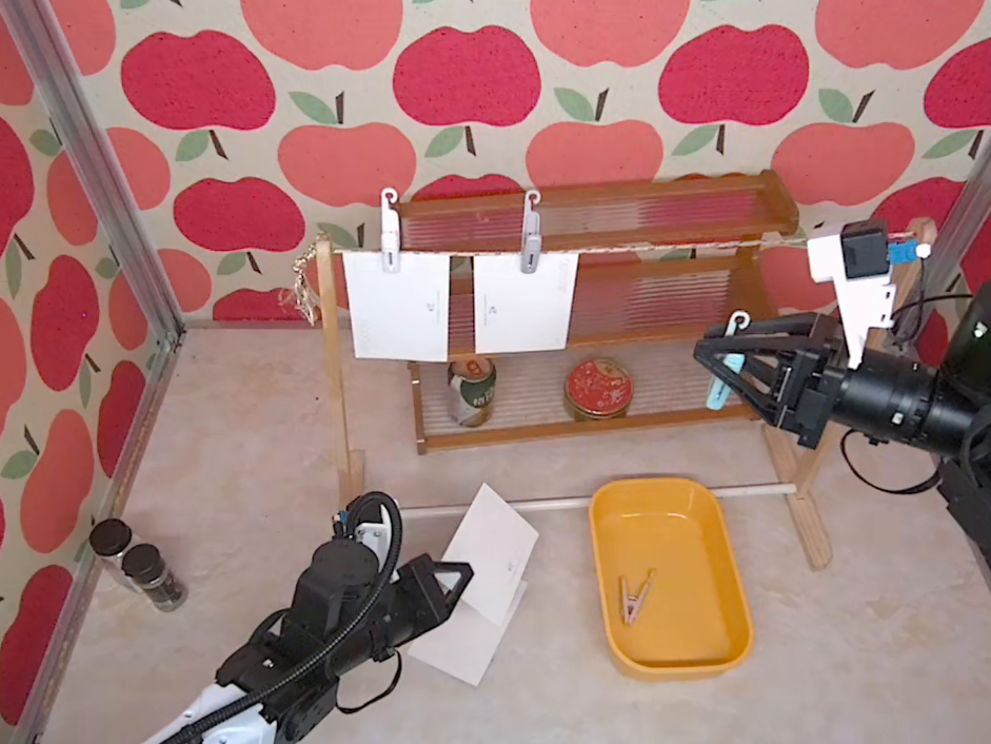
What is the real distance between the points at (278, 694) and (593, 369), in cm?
66.6
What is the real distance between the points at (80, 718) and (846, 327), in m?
0.90
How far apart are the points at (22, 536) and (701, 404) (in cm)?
89.8
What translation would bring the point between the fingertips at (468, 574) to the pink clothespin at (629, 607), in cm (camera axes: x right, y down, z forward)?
18.8, 6.0, 9.1
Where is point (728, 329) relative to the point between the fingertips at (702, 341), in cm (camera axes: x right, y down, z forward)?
1.6, -0.9, -0.9
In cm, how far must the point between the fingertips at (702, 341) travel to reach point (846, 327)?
10.6
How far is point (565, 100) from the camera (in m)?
1.00
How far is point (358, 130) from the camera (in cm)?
101.5
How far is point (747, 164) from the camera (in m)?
1.07
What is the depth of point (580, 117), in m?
1.01
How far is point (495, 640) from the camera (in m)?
0.90
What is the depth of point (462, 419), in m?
1.08
